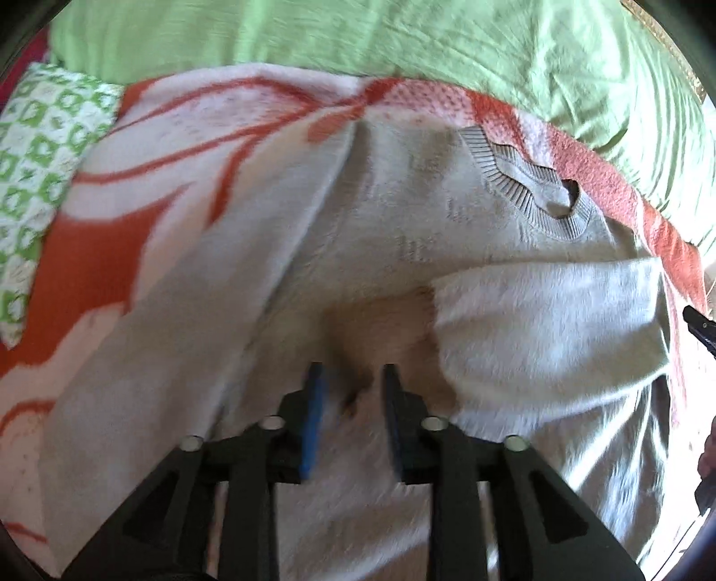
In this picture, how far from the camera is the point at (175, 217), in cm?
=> 17.6 cm
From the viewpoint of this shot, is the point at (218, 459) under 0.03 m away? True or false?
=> false
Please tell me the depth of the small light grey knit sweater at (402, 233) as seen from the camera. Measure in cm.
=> 17.7 cm
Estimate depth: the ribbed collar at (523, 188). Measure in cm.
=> 19.6 cm
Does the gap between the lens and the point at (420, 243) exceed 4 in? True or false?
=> true
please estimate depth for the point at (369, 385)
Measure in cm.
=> 14.9 cm
